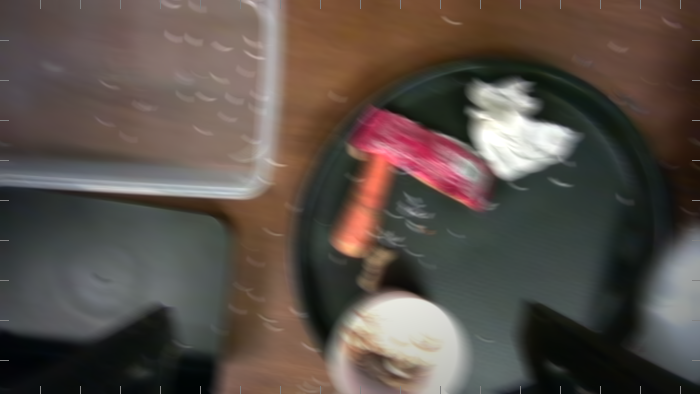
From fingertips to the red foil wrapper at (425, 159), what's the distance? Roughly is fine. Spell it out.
twenty-three centimetres
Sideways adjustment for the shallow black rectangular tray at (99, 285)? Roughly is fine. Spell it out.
twenty-five centimetres to the left
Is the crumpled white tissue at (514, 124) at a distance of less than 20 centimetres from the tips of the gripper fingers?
no
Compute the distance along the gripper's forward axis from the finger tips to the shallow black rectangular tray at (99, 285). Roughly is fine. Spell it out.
twenty centimetres
